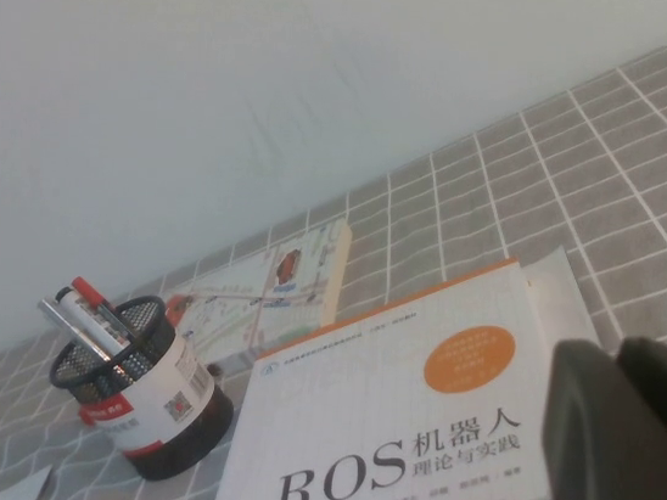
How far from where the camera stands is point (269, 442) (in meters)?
0.420

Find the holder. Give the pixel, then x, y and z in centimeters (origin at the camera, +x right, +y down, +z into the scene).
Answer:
(156, 403), at (-12.0, 10.5, 49.8)

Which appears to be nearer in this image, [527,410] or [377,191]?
[527,410]

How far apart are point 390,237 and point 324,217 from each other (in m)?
0.134

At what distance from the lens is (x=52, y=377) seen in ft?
1.614

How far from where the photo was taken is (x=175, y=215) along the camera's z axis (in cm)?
83.4

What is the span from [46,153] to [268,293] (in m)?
0.333

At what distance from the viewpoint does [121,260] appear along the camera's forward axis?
867mm

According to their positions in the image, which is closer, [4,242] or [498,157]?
[498,157]

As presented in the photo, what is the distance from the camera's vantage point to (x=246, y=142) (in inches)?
30.91

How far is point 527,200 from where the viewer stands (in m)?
0.588

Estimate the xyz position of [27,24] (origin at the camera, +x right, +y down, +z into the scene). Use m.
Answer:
(-0.304, -0.224, 0.738)

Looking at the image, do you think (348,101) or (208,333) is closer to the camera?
(208,333)

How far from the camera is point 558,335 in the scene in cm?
40.8

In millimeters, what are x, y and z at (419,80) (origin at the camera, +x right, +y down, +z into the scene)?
(86, -170, 743)

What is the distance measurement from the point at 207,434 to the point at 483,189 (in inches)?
12.33

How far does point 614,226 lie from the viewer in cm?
49.7

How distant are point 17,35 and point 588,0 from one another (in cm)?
55.6
